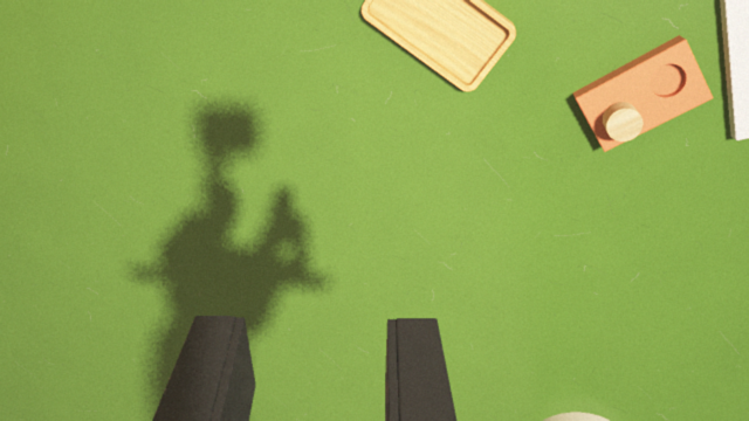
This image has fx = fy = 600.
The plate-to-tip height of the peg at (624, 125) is 1.5 cm.
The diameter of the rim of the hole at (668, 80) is 2.1 cm.
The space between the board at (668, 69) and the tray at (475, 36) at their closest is 5.3 cm.
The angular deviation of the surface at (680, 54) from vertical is 90 deg.
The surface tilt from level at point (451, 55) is 0 deg.
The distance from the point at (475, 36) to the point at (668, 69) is 11.8 cm.
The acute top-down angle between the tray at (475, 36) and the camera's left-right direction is 34 deg.
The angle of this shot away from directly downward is 28 deg.
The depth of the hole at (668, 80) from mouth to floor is 0.6 cm.
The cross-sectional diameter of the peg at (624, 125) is 2.1 cm.
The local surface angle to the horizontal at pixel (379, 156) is 0 deg.
